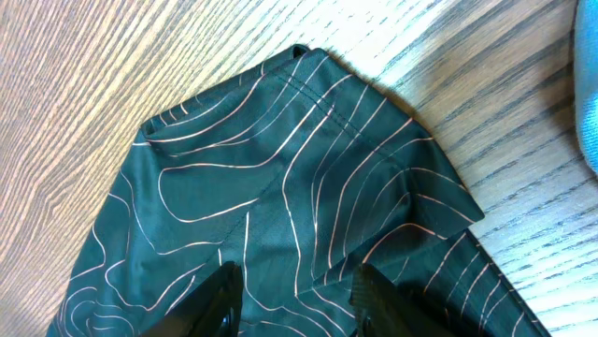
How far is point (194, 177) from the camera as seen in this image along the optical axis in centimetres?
17.0

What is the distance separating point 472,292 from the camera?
0.454 feet

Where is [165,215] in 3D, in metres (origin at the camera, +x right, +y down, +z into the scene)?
(-0.080, 0.030, 0.185)

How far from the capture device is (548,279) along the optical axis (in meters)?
0.127

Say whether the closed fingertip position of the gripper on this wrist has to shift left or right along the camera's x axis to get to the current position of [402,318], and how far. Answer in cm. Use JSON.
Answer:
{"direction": "right", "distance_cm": 2.1}

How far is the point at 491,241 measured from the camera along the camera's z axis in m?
0.130

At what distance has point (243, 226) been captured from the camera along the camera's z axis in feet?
0.556

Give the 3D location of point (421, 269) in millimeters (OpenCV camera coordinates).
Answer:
(60, 48, 143)

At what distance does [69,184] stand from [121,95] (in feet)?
0.309

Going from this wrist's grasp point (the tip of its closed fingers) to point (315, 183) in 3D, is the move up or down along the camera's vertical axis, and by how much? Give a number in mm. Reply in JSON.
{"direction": "up", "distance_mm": 27}

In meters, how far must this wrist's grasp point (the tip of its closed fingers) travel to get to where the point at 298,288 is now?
0.080

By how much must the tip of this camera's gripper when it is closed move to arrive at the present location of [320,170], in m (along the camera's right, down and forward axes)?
(0.012, -0.033, 0.049)

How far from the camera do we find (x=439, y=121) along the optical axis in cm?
12.2

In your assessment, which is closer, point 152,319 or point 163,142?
point 163,142

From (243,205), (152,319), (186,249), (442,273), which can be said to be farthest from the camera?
(152,319)

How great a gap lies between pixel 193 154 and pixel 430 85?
0.122 meters

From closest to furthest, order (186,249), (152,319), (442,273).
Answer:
(442,273) → (186,249) → (152,319)

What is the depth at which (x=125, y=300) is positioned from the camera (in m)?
0.227

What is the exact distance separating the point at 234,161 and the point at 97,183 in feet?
0.381

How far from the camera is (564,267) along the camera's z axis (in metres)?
0.123

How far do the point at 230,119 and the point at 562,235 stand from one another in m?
0.152

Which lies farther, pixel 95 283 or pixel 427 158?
pixel 95 283

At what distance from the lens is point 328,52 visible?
0.129m

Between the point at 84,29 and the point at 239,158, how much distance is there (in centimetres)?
11.7

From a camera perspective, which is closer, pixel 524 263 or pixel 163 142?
pixel 524 263

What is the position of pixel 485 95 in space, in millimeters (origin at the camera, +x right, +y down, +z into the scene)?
(72, -27, 114)

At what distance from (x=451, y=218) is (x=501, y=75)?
59mm
